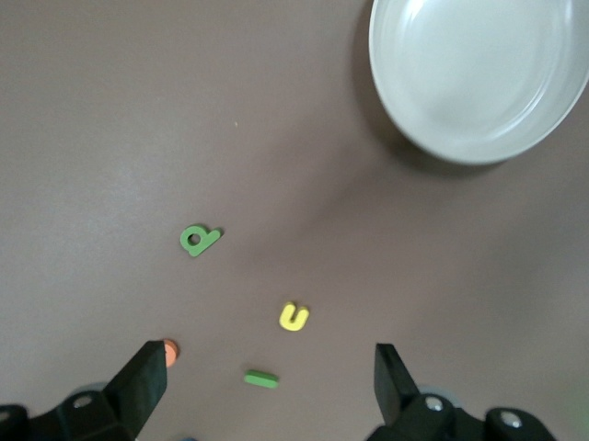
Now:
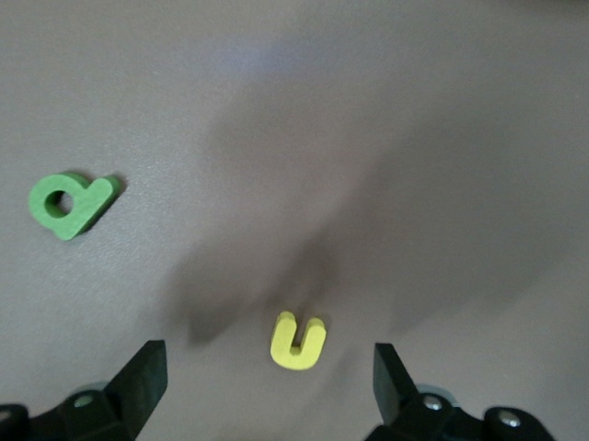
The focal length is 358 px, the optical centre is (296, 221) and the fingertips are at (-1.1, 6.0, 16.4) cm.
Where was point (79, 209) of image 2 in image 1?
[202, 242]
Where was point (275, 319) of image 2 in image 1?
[284, 304]
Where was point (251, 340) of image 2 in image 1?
[270, 314]
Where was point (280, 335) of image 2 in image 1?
[285, 312]
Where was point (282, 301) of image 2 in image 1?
[289, 296]
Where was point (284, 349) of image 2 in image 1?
[286, 319]
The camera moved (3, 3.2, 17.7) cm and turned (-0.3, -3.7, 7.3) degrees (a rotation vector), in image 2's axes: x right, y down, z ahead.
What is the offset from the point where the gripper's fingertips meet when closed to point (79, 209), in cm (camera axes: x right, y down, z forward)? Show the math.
Same point in image 1: (202, 242)
Lens distortion: small
With the camera's turn undone = (202, 242) rotated by (0.3, 3.7, -7.3) degrees = (230, 250)
Parallax in x = 230 - 79 = 151 px
Pixels from centre = 230 - 296 = -66 px
Depth = (focal length * move right - pixels from centre * move ahead) / parallax = (358 * 3 - (-66) * 17.7) / 151 = (1074 - (-1168.2)) / 151 = 2242.2 / 151 = 14.8 cm
Right of the camera = (x - centre x) * depth / focal length = (79 - 296) * 14.8 / 358 = -9.0 cm
Down from the camera = (y - centre y) * depth / focal length = (209 - 221) * 14.8 / 358 = -0.5 cm
From the fingertips = (right, down, depth) - fingertips = (-9.0, -0.5, 14.8) - (-1.1, 6.0, 16.4) = (-7.9, -6.5, -1.6) cm
Between the fingers? no
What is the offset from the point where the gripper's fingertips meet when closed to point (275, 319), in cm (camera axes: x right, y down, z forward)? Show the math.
Same point in image 1: (284, 304)
Lens distortion: small
With the camera's turn undone = (284, 304) rotated by (0.3, 3.7, -7.3) degrees = (318, 301)
Parallax in x = 318 - 275 = 43 px
Pixels from centre = 318 - 296 = 22 px
Depth = (focal length * move right - pixels from centre * move ahead) / parallax = (358 * 3 - 22 * 17.7) / 43 = (1074 - 389.4) / 43 = 684.6 / 43 = 15.9 cm
Right of the camera = (x - centre x) * depth / focal length = (275 - 296) * 15.9 / 358 = -0.9 cm
Down from the camera = (y - centre y) * depth / focal length = (319 - 221) * 15.9 / 358 = 4.4 cm
From the fingertips = (right, down, depth) - fingertips = (-0.9, 4.4, 15.9) - (-1.1, 6.0, 16.4) = (0.2, -1.6, -0.5) cm
Between the fingers? maybe
